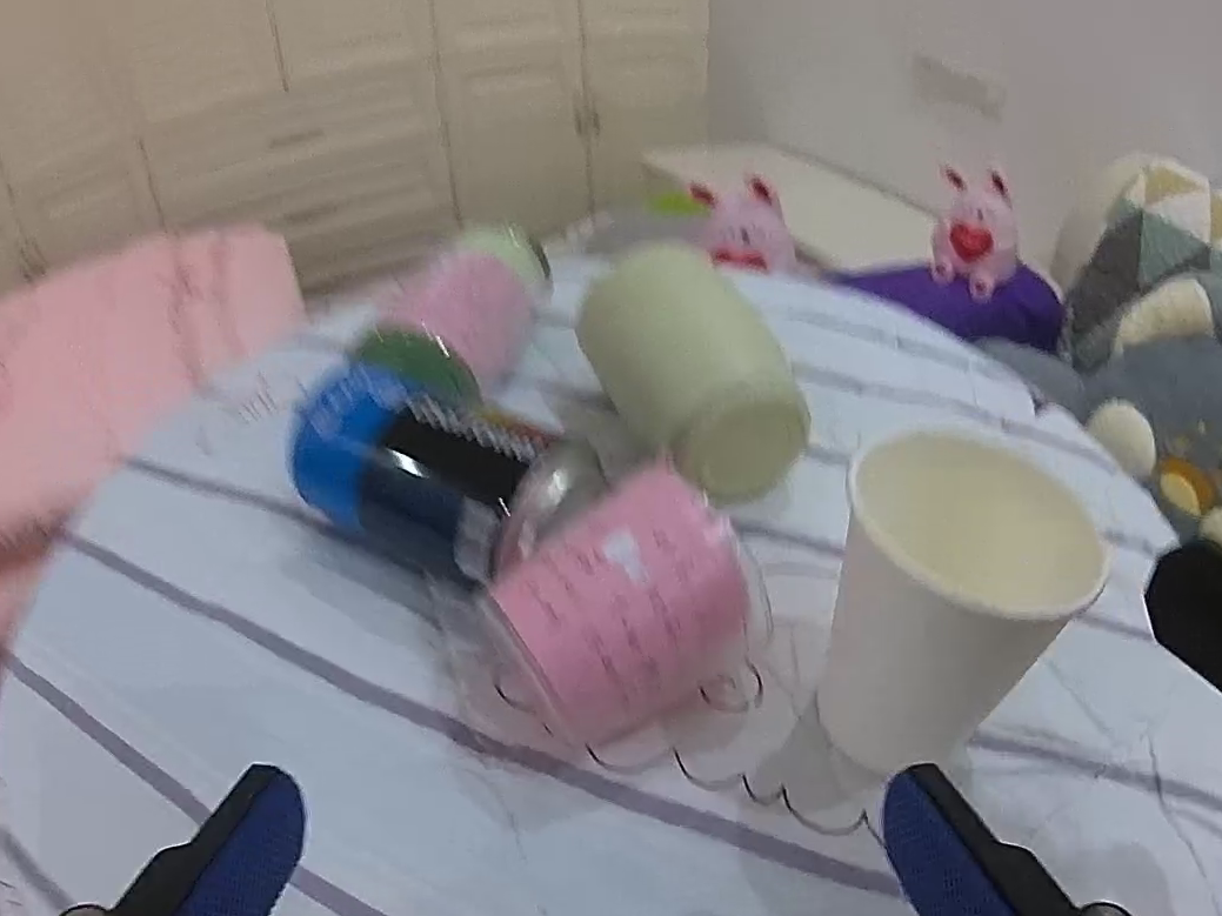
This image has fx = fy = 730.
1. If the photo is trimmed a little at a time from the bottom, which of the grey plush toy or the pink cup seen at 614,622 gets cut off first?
the pink cup
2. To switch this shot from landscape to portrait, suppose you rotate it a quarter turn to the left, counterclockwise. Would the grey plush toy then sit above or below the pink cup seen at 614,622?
above
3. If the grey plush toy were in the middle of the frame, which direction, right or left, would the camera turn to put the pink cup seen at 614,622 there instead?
left
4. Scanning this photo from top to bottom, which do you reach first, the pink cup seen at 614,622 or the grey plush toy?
the grey plush toy
